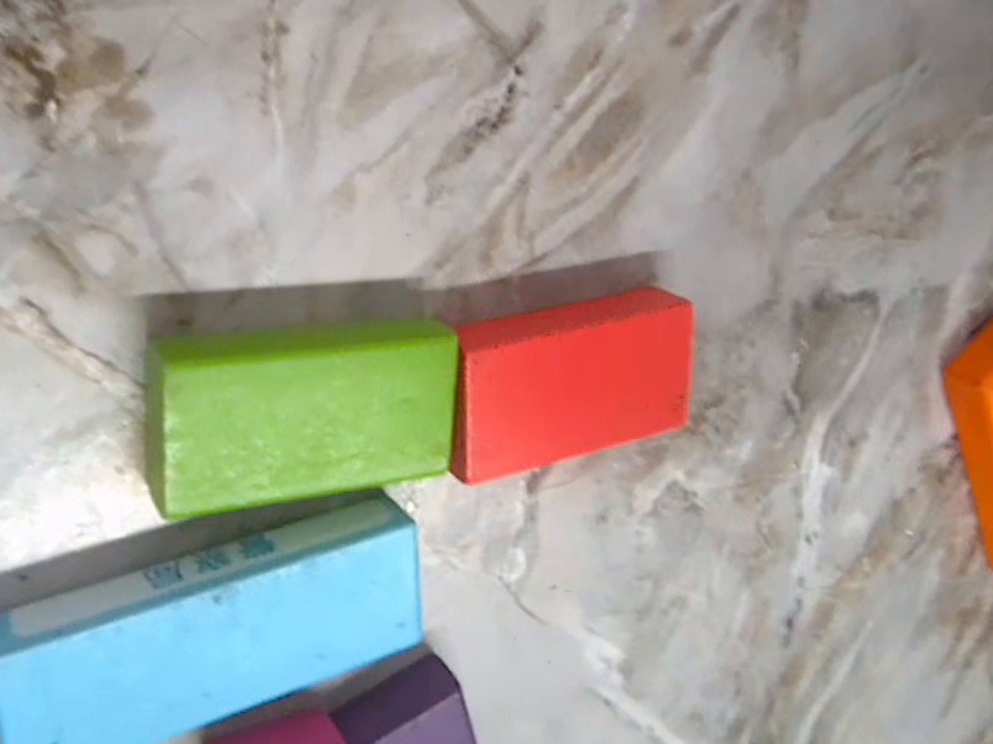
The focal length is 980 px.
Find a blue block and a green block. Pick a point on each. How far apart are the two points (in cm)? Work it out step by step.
Blue block: at (117, 665), depth ≈ 18.3 cm
Green block: at (292, 410), depth ≈ 18.5 cm
Difference in the image plane ≈ 5.5 cm
Depth difference = 18.5 − 18.3 = 0.2 cm
Total distance = √(difference in the image plane² + depth difference²) = √(5.5² + 0.2²) = 5.5 cm
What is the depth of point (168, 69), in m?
0.17
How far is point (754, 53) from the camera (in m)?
0.23
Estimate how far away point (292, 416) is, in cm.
18.6
